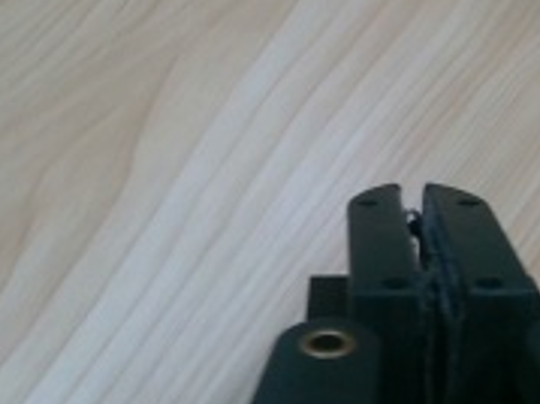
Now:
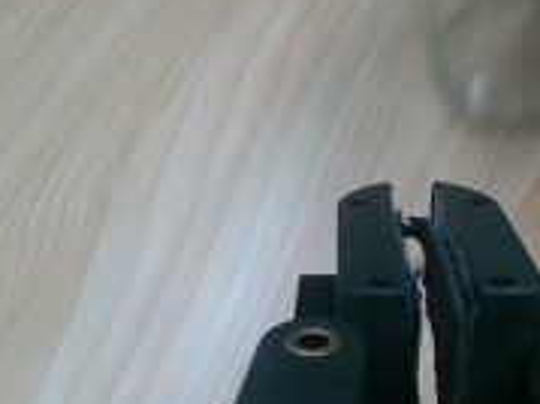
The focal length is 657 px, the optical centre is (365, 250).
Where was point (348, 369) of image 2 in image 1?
on the gripper
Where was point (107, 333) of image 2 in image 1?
[320, 35]
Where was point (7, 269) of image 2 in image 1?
out of view
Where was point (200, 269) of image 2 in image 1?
[414, 5]
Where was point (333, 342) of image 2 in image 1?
on the gripper
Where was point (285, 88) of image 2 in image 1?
out of view
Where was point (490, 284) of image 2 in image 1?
on the gripper
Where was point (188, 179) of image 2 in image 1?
out of view
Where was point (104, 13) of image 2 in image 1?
out of view
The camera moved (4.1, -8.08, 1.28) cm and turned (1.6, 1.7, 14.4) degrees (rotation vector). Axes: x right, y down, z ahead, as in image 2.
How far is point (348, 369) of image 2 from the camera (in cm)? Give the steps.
In image 1: it moves with the camera, so can't triangulate
Depth ≈ 7.2 cm
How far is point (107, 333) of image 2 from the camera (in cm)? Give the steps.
In image 1: (320, 35)
Lens distortion: small
Without the rotation = (320, 35) rotated by (-1.6, -1.7, -14.4) degrees = (251, 74)
Disparity in y = 74 - 333 = -259 px
Pixels from centre = 74 - 250 = -176 px
Depth = (focal length × move down - pixels from centre × move ahead) / disparity = (657 × (-8.08) - (-176) × 1.28) / (-259) = (-5308.56 - (-225.28)) / (-259) = -5083.28 / (-259) = 19.6 cm
